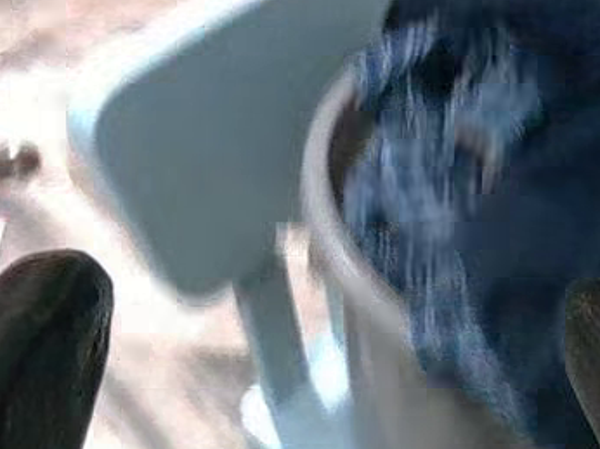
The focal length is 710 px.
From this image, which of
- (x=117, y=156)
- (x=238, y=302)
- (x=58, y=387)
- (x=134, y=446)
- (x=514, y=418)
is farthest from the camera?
(x=134, y=446)

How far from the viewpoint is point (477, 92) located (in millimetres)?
326

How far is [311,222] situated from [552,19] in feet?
0.493

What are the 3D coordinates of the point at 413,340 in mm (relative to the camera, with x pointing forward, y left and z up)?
(312, -50, -52)

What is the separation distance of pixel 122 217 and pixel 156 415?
587 millimetres

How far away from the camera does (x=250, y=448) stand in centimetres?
65.2

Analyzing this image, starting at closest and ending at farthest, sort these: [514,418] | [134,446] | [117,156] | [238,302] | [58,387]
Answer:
[58,387]
[514,418]
[117,156]
[238,302]
[134,446]

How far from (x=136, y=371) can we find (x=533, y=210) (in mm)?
794

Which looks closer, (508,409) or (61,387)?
(61,387)

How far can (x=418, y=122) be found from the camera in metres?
0.352

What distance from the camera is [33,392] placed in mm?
72

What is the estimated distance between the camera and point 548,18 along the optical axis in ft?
0.993

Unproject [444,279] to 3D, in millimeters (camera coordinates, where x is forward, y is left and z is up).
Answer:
(306, -63, -25)

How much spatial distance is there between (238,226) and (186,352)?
0.550 meters

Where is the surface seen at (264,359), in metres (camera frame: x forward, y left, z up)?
(0.588, 0.031, -0.115)

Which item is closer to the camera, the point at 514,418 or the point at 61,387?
the point at 61,387

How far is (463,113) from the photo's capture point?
0.330 m

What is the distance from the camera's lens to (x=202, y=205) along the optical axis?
1.465ft

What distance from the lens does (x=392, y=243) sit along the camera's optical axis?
0.343m

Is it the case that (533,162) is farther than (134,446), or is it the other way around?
(134,446)

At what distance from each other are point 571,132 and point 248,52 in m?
0.219

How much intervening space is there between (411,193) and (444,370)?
9.2cm

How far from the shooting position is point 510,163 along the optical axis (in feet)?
0.946
